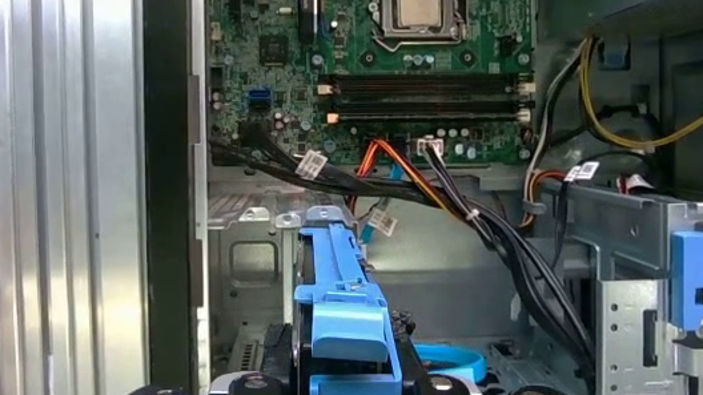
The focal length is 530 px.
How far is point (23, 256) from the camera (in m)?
0.41
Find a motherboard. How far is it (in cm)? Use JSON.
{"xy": [373, 15], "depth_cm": 39.4}
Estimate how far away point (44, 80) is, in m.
0.41
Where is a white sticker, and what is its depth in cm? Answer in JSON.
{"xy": [310, 166], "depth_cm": 32.7}
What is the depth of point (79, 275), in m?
0.41
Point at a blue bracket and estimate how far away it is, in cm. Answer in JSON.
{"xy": [701, 279], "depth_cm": 24.8}
